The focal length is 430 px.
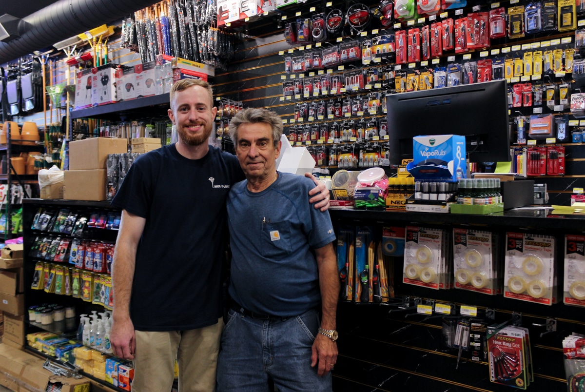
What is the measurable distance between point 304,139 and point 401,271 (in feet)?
9.20

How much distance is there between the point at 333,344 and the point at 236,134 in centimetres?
98

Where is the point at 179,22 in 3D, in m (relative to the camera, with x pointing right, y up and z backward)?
(-1.40, 2.15, -5.33)

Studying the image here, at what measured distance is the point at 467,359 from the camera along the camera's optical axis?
2270mm

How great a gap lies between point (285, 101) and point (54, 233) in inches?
109

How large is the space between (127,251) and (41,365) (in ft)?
8.36

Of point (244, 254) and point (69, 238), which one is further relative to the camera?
point (69, 238)

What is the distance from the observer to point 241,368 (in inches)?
73.4

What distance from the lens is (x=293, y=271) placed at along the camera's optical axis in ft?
5.89

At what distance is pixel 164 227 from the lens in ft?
6.53

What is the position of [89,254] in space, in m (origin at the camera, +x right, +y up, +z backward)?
(-1.63, -0.47, -3.48)

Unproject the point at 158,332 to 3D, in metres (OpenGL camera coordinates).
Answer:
(-0.63, -0.63, -2.01)

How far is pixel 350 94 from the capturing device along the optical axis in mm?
4457

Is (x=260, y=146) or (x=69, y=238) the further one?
(x=69, y=238)

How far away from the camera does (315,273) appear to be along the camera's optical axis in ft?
6.12

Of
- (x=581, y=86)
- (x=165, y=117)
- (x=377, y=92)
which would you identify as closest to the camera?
(x=581, y=86)

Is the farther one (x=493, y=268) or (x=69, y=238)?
(x=69, y=238)

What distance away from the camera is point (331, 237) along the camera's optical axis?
5.97 feet

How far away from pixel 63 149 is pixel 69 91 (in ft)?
5.56

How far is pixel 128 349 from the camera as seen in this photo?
6.42 feet

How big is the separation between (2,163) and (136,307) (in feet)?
21.7

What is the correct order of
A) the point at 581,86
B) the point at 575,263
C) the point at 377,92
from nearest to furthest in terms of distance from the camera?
the point at 575,263 → the point at 581,86 → the point at 377,92

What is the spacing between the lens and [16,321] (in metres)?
4.22
